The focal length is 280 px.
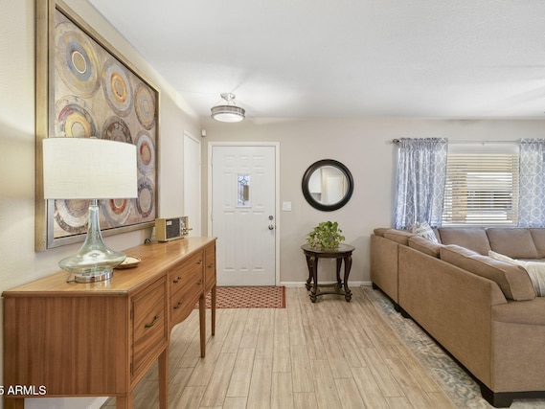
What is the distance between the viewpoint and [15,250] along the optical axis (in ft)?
4.01

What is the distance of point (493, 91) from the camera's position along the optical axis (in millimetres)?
2881

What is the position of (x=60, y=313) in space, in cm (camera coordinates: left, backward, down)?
(80, -111, 42)

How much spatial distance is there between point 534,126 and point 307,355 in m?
4.45

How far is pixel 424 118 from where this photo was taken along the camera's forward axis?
3.87 m

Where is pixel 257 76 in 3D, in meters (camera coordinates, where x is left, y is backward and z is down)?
(0.14, -2.64, -1.20)

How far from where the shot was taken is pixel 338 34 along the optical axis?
76.8 inches

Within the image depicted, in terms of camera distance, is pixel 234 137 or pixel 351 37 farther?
pixel 234 137

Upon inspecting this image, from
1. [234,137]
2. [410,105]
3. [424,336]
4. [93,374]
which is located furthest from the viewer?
[234,137]

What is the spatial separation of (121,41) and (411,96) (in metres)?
2.81

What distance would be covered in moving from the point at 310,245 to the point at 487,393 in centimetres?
216

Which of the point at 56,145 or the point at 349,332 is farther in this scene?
the point at 349,332

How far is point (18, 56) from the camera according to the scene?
1228 millimetres

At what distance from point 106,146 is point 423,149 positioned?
152 inches

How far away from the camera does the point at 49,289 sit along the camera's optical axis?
1.12 m

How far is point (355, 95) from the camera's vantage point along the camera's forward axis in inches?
121

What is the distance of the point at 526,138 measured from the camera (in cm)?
381

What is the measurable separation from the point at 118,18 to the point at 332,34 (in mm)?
1419

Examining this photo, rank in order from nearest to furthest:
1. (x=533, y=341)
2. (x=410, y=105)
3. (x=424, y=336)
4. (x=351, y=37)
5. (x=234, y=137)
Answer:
1. (x=533, y=341)
2. (x=351, y=37)
3. (x=424, y=336)
4. (x=410, y=105)
5. (x=234, y=137)

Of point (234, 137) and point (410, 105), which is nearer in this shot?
point (410, 105)

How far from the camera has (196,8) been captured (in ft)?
5.69

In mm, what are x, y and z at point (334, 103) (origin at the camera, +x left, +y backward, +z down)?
(-755, -3355, -1210)

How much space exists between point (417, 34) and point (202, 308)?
8.46 feet
